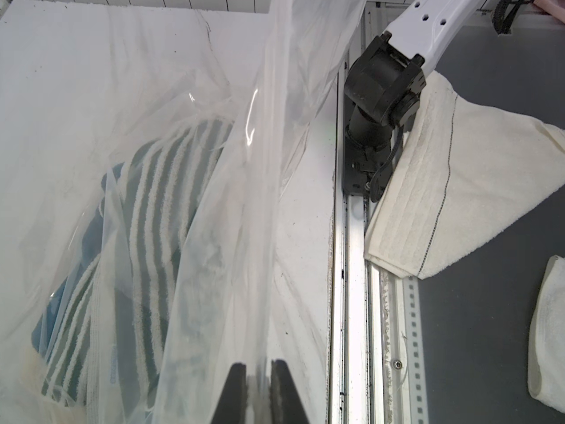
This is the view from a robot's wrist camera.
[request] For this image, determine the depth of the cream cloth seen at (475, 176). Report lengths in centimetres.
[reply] roughly 46.6 centimetres
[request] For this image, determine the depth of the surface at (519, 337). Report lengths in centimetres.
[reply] roughly 40.0 centimetres
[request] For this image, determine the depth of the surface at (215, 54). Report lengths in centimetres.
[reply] roughly 52.5 centimetres
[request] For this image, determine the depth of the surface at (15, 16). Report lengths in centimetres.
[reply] roughly 53.2 centimetres
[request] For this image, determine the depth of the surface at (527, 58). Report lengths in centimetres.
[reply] roughly 56.1 centimetres
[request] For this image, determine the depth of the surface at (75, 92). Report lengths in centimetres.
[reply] roughly 47.8 centimetres
